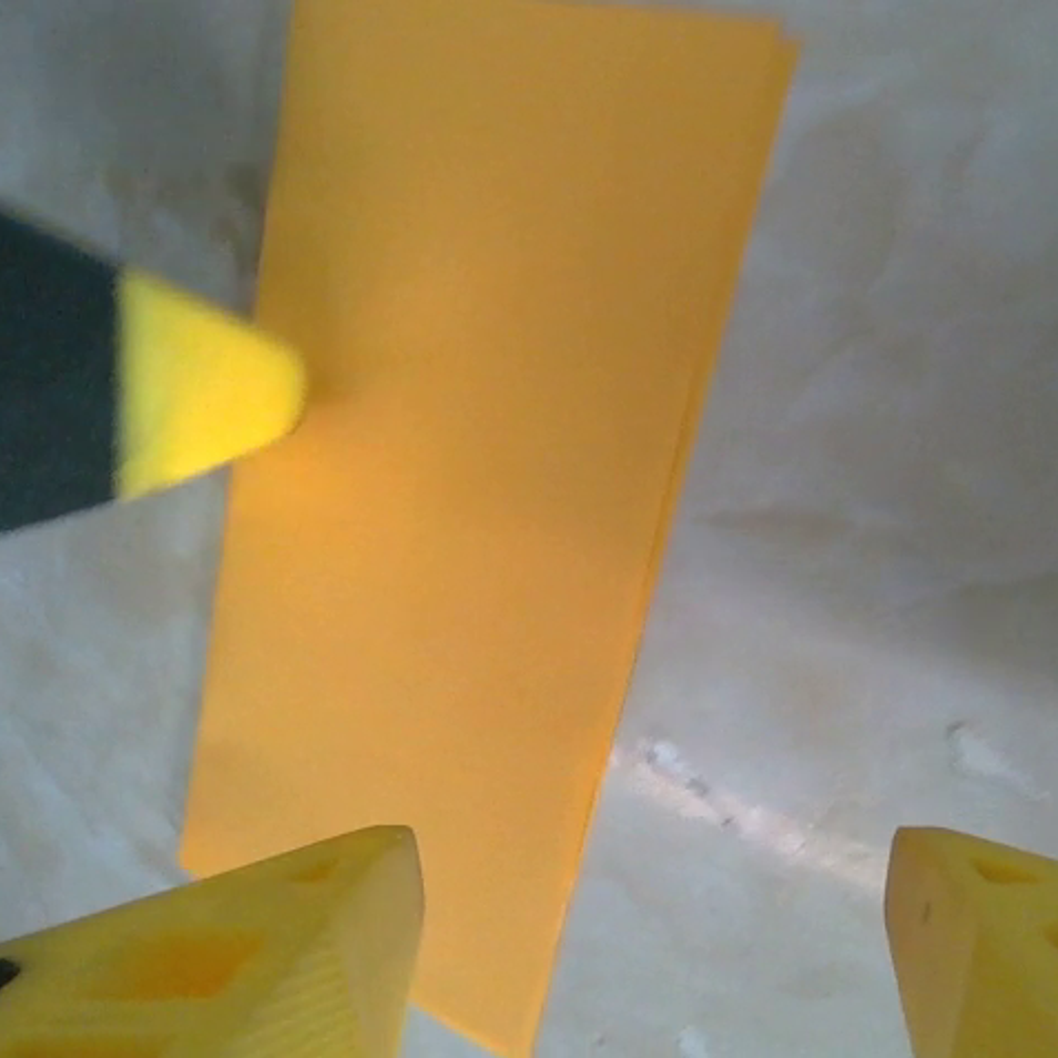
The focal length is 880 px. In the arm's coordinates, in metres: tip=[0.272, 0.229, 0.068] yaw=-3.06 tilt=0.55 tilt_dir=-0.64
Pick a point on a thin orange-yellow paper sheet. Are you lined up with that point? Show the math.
Thin orange-yellow paper sheet: pixel (513, 194)
Spot straight below the gripper: (796, 725)
Error right in the image ≈ -0.051 m
Error up in the image ≈ 0.090 m
Image right, in the arm's axes = (cos(yaw), sin(yaw)) = (cos(-3.06), sin(-3.06)) = (-0.997, -0.082)
Image up, in the arm's axes = (-sin(yaw), cos(yaw)) = (0.082, -0.997)
Move = error right · image right + error up · image up = -0.051 · (-0.997, -0.082) + 0.090 · (0.082, -0.997) = (0.058, -0.086) m
Goal = tip + move = (0.272, 0.229) + (0.058, -0.086) = (0.330, 0.143) m
Length of the move = √(0.058² + (-0.086)²) = 0.104 m
Lined up (within 0.02 m)? 0.104 ≥ 0.02, so no
